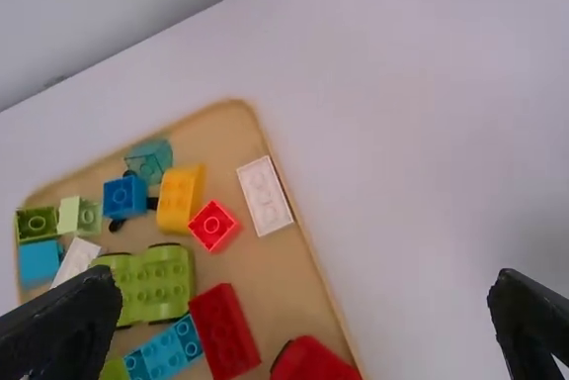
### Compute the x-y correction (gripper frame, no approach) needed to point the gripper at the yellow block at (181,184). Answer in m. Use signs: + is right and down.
-0.106, 0.105

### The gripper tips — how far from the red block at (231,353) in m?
0.225

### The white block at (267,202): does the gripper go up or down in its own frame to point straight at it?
down

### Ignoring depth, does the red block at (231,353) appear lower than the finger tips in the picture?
yes

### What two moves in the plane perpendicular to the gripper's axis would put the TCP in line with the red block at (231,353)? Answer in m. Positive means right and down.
-0.051, 0.186

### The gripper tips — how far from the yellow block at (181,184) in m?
0.267

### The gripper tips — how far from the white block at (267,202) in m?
0.233

